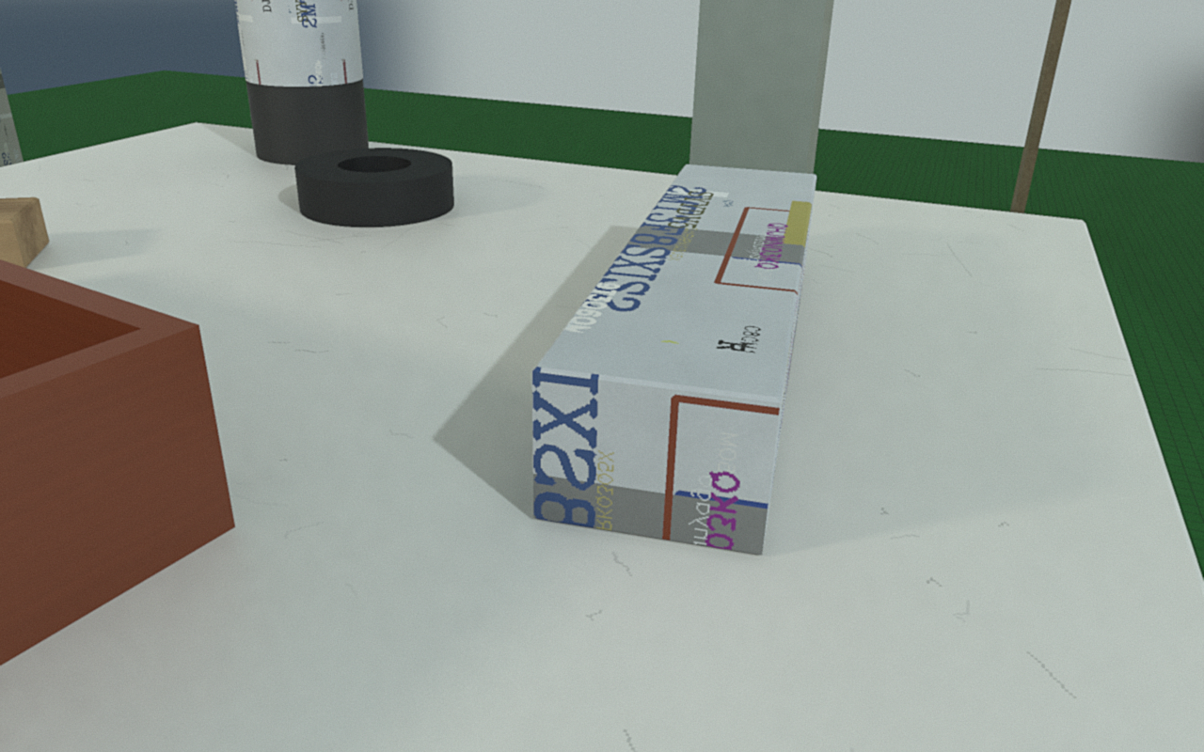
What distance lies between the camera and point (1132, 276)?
2.65m

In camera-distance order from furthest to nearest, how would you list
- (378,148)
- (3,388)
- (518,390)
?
(378,148) > (518,390) > (3,388)

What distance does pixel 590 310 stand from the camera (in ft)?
0.69

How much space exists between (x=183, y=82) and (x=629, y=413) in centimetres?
608.6

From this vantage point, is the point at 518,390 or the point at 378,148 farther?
the point at 378,148

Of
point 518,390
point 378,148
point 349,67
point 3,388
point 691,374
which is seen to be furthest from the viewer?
point 349,67

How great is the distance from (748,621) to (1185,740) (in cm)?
7.1

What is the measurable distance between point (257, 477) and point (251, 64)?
33.1 cm

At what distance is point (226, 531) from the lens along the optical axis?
0.19 m

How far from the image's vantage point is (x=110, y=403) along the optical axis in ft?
0.53

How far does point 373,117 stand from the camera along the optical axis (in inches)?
180.51

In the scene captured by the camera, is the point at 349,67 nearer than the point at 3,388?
No

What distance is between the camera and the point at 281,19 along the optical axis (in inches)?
17.89

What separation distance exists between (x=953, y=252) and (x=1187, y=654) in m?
0.24

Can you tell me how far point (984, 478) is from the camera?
0.716 ft

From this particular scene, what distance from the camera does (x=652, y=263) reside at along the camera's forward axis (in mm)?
242

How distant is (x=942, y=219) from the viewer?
0.42m

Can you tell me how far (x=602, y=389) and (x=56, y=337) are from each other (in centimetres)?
11.3

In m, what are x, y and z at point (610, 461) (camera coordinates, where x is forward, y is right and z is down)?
(0.187, 0.002, 0.017)

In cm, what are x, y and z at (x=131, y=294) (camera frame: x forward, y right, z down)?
(31.3, -15.9, -2.7)

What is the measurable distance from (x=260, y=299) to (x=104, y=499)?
0.16 metres

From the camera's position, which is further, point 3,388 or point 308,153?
point 308,153

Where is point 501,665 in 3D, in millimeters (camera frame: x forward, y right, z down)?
(160, -17, 50)
